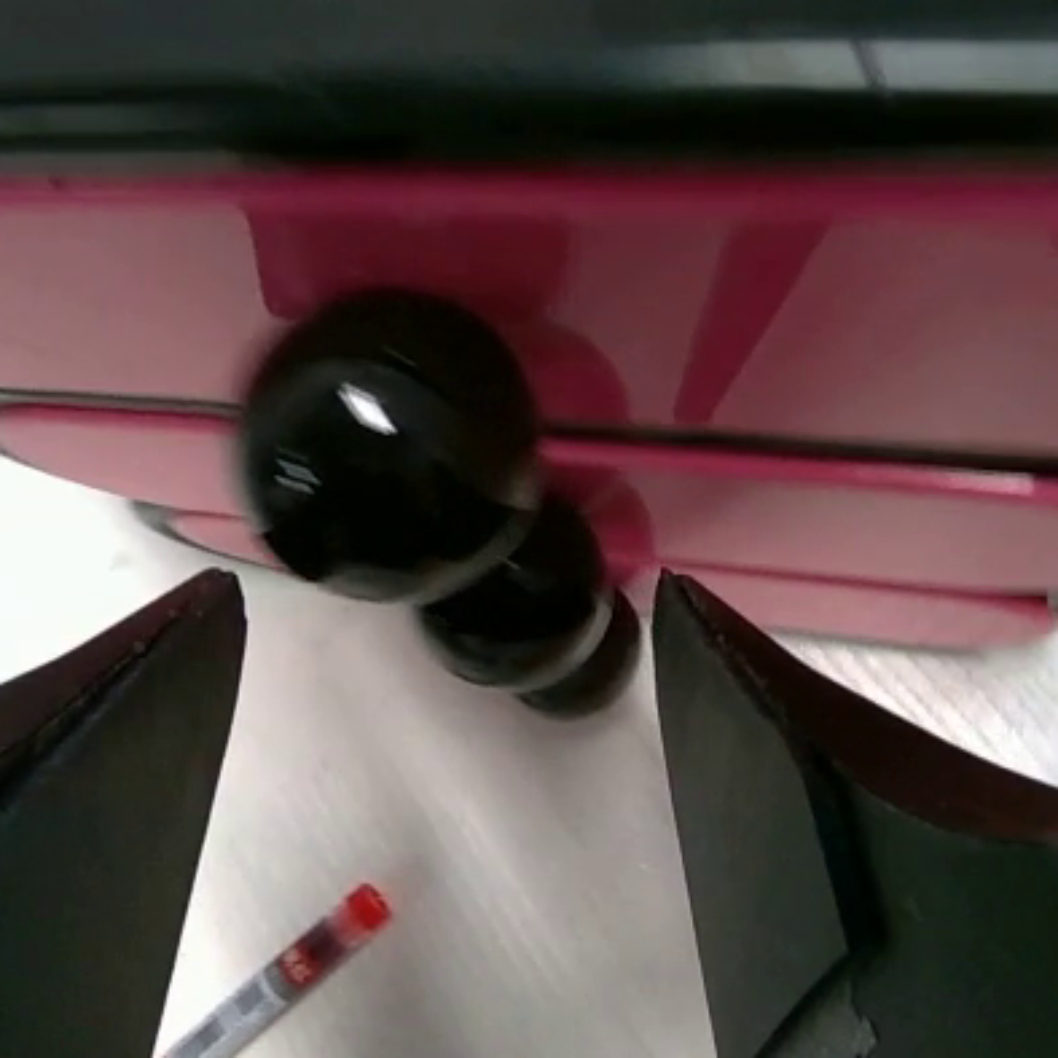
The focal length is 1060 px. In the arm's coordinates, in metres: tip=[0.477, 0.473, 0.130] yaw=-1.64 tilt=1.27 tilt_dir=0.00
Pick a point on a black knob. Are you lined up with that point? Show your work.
Black knob: at (388, 449)
Spot straight below the gripper: (445, 599)
Offset right in the picture ≈ 0.009 m (measured in the arm's xy plane; from this camera angle, the point appears left of the landing spot)
Offset up in the picture ≈ -0.002 m
Picture right, in the arm's axes = (cos(yaw), sin(yaw)) = (cos(-1.64), sin(-1.64)) = (-0.069, -0.998)
Picture up, in the arm's axes = (-sin(yaw), cos(yaw)) = (0.998, -0.069)
Move = offset right · picture right + offset up · picture up = 0.009 · (-0.069, -0.998) + (-0.002) · (0.998, -0.069) = (-0.003, -0.009) m
Target = tip + move = (0.477, 0.473) + (-0.003, -0.009) = (0.474, 0.464) m
Length of the move = √((-0.003)² + (-0.009)²) = 0.009 m
Lined up (within 0.02 m)? 0.009 < 0.02, so yes
